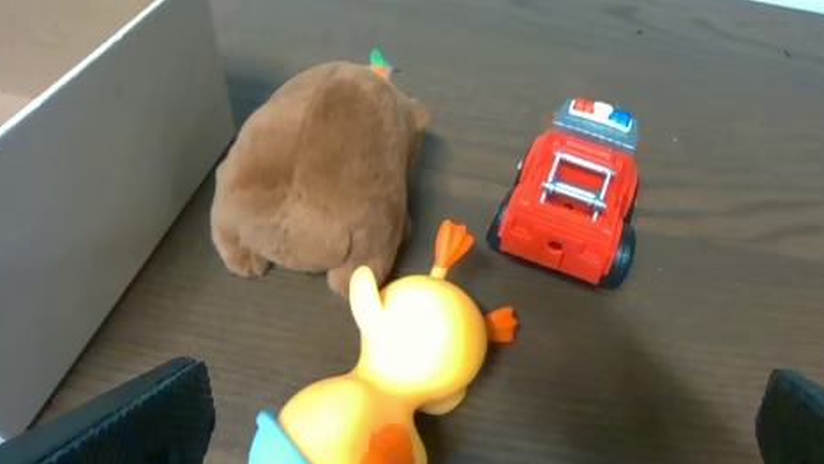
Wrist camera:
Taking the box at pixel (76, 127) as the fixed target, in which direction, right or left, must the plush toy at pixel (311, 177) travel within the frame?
Left.
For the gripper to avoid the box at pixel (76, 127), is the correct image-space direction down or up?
Down.
